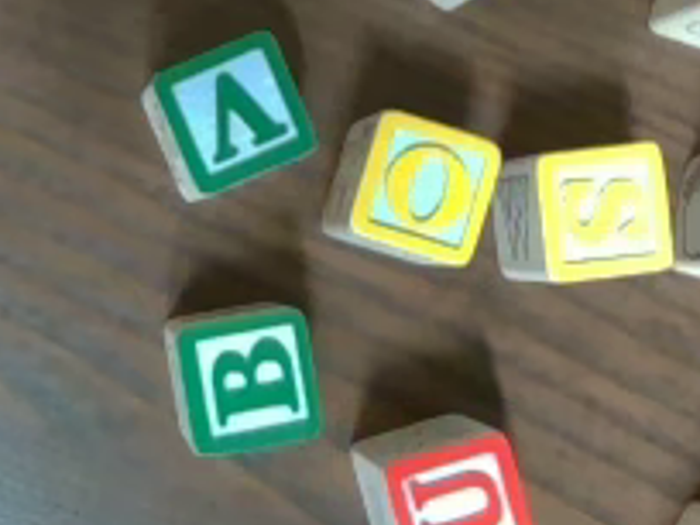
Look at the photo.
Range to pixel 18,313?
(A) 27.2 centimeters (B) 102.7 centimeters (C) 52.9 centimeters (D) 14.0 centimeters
(A)
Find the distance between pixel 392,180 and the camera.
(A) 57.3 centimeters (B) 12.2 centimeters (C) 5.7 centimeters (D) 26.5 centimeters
(D)
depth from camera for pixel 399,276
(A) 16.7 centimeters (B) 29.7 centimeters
(B)
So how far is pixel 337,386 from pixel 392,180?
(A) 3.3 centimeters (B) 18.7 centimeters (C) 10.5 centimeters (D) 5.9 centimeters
(D)
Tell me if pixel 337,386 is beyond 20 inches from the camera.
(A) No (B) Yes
(A)
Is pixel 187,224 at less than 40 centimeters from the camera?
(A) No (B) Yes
(B)
